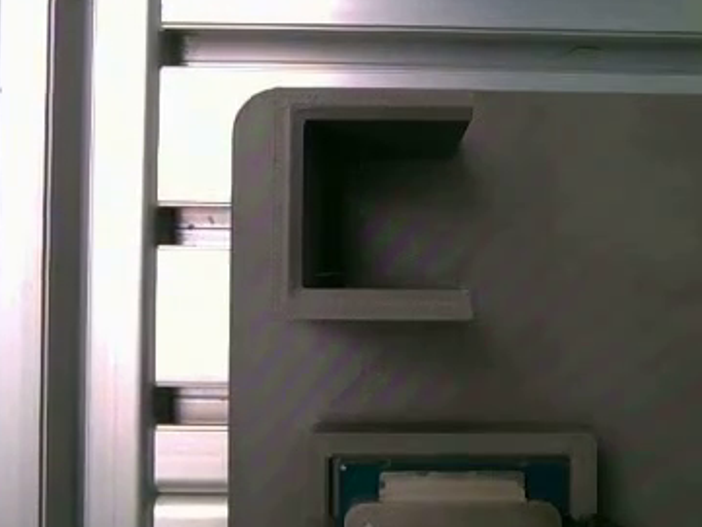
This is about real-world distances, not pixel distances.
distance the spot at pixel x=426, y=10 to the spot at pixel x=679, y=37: 58 millimetres.
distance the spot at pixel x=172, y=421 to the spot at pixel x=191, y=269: 35 millimetres.
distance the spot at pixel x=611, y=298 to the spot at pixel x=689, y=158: 35 millimetres.
